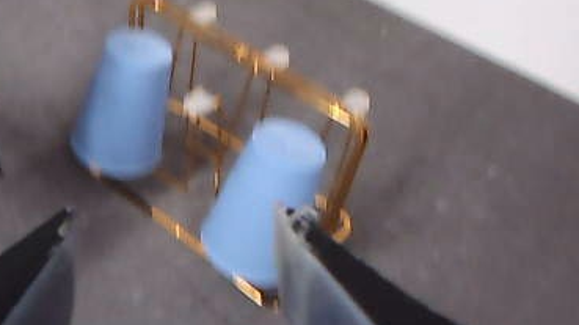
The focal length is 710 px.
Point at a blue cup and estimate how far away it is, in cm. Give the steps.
Pixel: (280, 164)
Endpoints: (231, 275), (297, 123)
Apparent size = √((297 − 231)² + (275 − 123)²) = 166 px
True size ≈ 12.4 cm
Depth = focal length × true size / apparent size = 710 × 12.4 / 166 = 53.0 cm
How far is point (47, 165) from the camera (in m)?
0.66
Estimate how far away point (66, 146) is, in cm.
67.8
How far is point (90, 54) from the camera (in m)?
0.78
